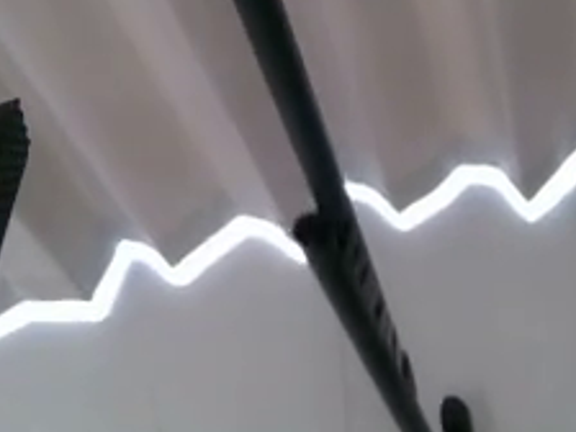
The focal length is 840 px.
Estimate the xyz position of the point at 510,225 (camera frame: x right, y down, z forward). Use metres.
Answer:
(0.348, 0.012, 1.332)

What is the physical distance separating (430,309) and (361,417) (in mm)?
196

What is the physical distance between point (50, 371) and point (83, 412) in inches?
4.04

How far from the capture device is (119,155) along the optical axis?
1.34 meters

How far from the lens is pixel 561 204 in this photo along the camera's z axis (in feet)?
4.36

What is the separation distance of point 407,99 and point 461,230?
0.23 metres

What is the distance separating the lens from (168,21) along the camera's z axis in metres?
1.10

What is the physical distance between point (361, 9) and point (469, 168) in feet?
1.27

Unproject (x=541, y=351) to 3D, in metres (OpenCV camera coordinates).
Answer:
(0.359, 0.190, 1.219)

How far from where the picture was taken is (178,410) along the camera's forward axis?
1310 millimetres

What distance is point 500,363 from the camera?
4.025 feet

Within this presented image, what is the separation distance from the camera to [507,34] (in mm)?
1154

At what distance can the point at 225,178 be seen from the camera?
4.642 feet

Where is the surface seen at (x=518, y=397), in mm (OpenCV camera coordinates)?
(318, 250, 1196)

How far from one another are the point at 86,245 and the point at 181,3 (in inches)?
21.59

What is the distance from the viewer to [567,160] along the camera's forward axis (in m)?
1.36

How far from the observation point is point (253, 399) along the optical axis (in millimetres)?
1290

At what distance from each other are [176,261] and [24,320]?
28.3cm
